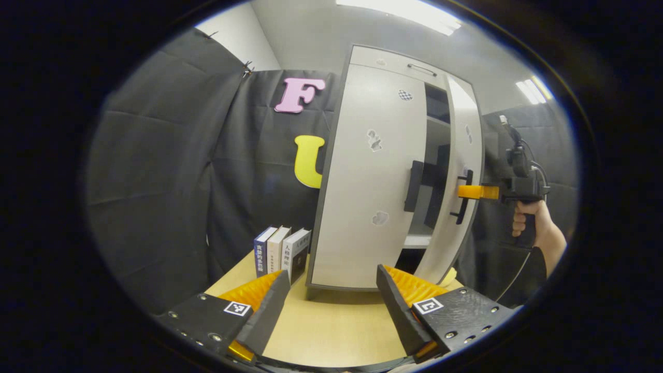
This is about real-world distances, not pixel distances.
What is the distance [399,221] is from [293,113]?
1.006 metres

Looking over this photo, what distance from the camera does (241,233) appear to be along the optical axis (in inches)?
40.27

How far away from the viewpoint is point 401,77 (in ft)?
1.409

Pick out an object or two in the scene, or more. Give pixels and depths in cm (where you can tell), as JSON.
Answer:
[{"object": "black vertical handle", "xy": [413, 186], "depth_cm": 44.0}, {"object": "table", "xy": [331, 326]}, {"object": "grey double-door shoe cabinet", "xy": [362, 171], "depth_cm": 47.0}]

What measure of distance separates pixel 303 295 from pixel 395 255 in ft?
1.516

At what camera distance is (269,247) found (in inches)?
21.86

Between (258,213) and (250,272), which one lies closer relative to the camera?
(250,272)

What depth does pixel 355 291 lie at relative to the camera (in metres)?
0.654

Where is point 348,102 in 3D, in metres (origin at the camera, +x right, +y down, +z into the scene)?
(0.056, -0.299, 0.446)

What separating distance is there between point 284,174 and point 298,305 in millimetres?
840

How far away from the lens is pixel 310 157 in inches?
39.70

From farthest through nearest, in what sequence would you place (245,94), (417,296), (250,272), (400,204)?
(245,94) → (250,272) → (400,204) → (417,296)

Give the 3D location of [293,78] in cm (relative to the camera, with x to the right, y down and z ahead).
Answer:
(-29.0, -97.5, 100.4)

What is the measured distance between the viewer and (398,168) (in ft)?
1.535

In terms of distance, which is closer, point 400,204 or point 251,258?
point 400,204

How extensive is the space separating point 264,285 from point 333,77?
4.698 feet

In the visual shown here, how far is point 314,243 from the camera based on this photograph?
0.502 m

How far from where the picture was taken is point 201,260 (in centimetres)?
78.4
